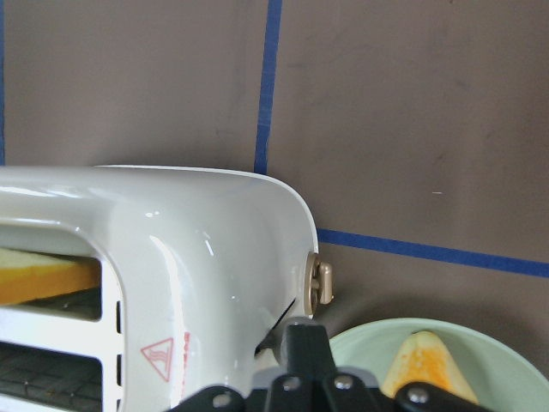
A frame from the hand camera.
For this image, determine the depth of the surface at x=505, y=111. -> approximately 25.4 cm
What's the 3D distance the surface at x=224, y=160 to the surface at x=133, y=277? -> approximately 17.2 cm
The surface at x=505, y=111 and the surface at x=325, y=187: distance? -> approximately 12.7 cm
